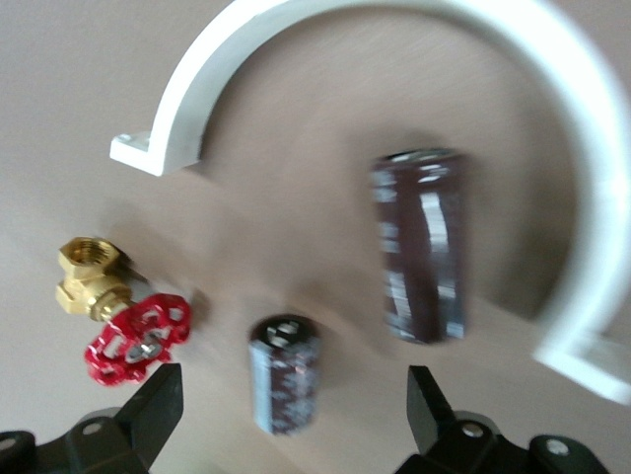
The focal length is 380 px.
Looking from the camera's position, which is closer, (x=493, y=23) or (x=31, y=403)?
(x=493, y=23)

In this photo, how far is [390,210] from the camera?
0.119 meters

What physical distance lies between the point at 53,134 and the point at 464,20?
0.195m

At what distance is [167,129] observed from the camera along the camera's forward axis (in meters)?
0.138

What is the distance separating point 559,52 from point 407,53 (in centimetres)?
4.6

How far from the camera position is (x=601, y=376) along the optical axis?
0.116 m

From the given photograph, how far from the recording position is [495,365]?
154 mm

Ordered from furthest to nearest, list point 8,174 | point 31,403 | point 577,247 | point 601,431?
point 31,403 > point 8,174 > point 601,431 > point 577,247

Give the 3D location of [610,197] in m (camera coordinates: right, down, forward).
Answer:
(0.076, -0.012, 0.099)

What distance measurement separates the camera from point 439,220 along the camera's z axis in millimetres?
117

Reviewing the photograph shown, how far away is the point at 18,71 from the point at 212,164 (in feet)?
0.369

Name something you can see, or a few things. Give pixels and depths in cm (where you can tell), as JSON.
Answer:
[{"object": "brass valve", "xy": [112, 312]}, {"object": "larger capacitor", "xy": [421, 248], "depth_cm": 12.0}, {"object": "small dark capacitor", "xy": [285, 376], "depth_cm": 15.9}, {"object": "white bracket", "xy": [394, 0]}]

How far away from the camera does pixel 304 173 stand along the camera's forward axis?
0.153 meters

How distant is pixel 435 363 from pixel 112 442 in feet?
0.403

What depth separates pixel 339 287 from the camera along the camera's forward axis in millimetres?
166

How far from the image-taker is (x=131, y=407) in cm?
11.7

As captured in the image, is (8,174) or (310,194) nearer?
(310,194)

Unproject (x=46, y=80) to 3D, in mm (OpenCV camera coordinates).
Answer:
(-130, -76, 180)
